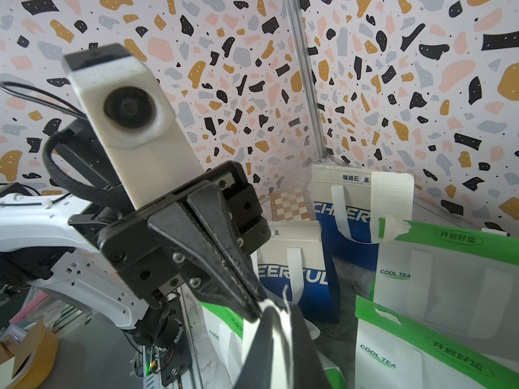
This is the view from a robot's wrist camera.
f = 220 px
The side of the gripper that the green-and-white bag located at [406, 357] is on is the right.
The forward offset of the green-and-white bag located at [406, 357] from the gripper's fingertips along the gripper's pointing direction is 7.4 cm.
